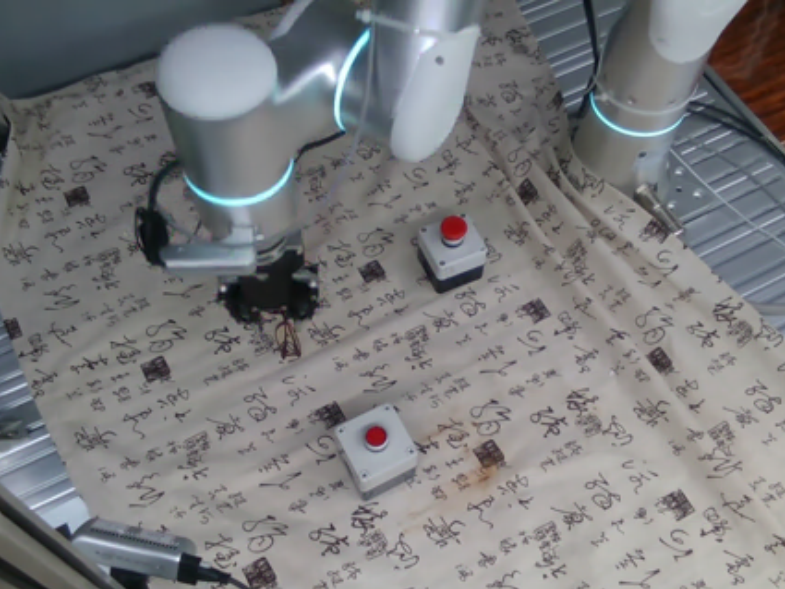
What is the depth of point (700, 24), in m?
0.919
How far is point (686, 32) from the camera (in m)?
0.925
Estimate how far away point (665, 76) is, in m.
0.989
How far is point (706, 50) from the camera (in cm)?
97.4
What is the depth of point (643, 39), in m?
0.957
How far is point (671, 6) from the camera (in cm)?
88.6
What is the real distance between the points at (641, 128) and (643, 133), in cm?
0.9
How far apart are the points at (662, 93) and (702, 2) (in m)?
0.138
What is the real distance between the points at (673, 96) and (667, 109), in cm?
2.2
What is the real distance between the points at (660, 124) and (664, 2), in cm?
20.3
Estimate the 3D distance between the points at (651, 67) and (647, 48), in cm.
2.6
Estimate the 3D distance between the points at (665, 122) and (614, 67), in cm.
10.3
